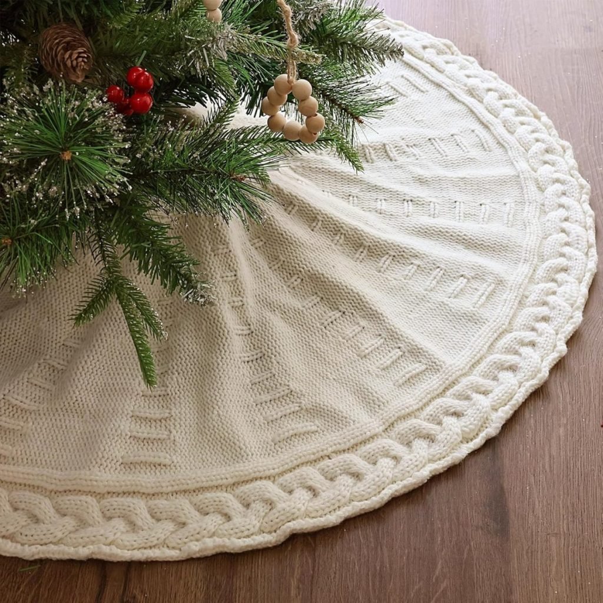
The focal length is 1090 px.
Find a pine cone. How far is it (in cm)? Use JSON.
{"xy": [66, 52], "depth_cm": 106.3}
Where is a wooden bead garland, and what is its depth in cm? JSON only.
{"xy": [302, 107], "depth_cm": 112.2}
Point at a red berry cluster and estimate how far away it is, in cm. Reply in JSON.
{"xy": [138, 95], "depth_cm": 108.9}
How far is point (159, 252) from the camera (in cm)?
112.2
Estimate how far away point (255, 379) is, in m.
1.410
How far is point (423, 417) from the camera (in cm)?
138.3
